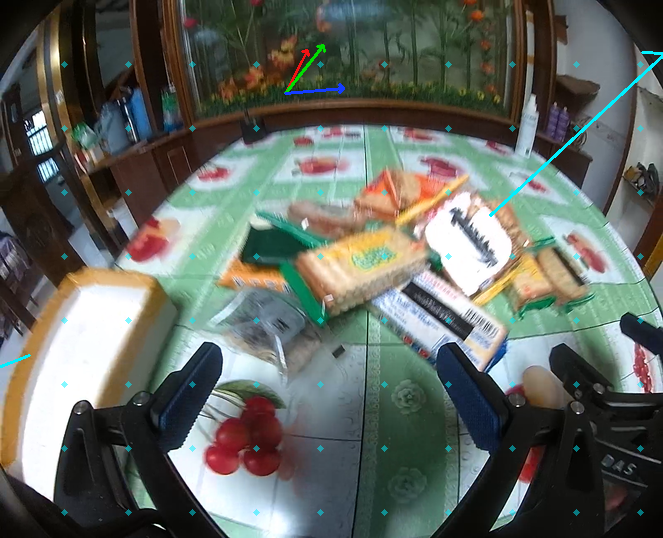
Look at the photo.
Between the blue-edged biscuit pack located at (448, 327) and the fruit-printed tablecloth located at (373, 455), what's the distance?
3.7 inches
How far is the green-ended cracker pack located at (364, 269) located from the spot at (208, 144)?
54.4 inches
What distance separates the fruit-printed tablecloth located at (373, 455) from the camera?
4.7 inches
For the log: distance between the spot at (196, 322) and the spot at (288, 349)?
4.2 inches
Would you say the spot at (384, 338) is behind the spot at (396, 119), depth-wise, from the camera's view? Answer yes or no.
no
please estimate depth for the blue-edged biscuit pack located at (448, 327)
6.1 inches
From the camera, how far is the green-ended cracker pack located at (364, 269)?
6.3 inches
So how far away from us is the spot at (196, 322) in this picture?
7.6 inches
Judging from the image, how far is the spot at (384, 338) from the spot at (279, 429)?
3.7 inches
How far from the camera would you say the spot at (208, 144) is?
45.1 inches
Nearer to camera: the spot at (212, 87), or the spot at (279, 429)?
the spot at (279, 429)
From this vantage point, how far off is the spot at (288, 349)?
5.3 inches
